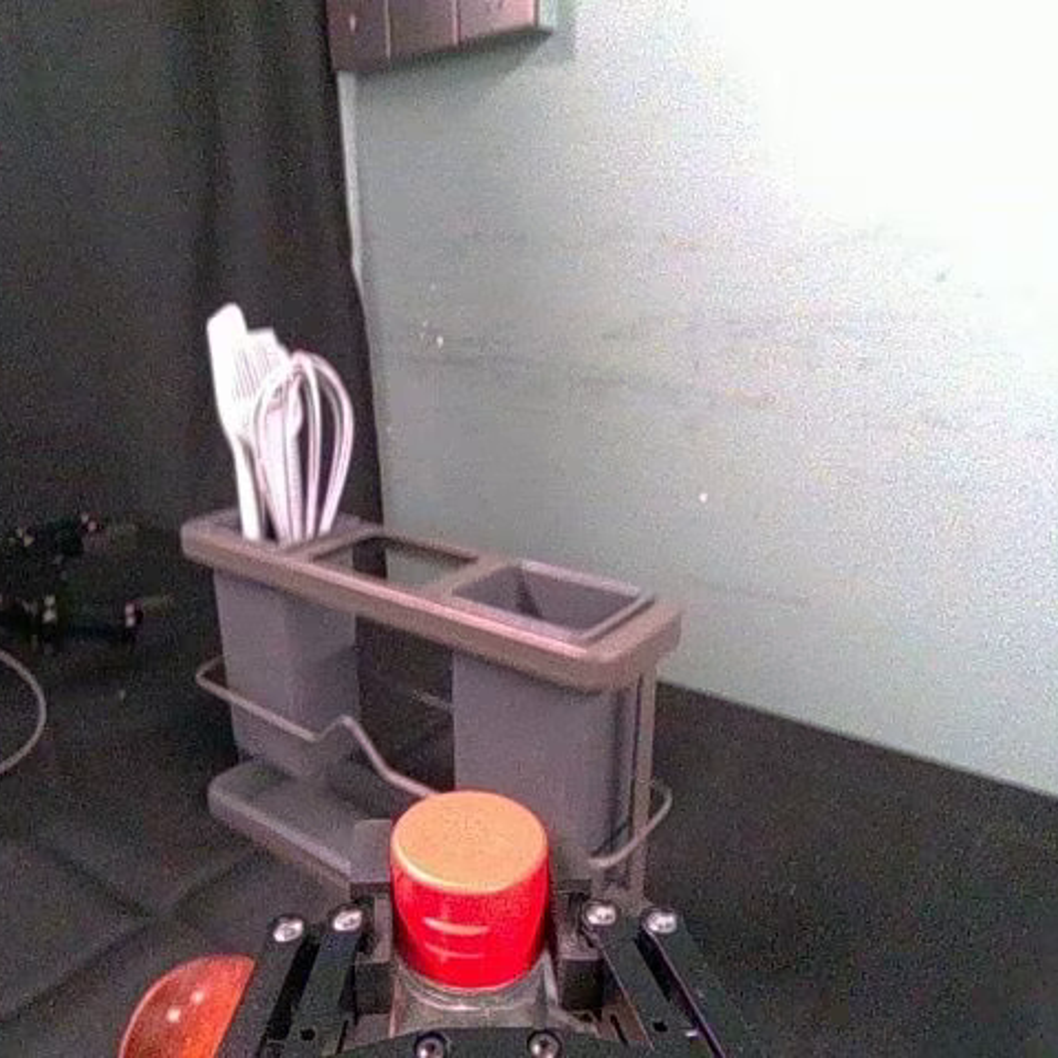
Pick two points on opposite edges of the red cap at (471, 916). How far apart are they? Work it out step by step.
Physical span ≈ 3.1 cm
Endpoints: (471, 792), (471, 990)
Span in the image = 990 - 792 = 198 px
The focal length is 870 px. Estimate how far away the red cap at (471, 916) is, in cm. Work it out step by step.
Depth = focal length × physical span / span in the image = 870 × 3.1 / 198 = 13.6 cm
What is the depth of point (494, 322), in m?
0.95
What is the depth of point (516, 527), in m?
1.00
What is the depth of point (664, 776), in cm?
48.9
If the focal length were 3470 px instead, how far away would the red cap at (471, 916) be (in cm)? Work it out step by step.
Depth = focal length × physical span / span in the image = 3470 × 3.1 / 198 = 54.3 cm
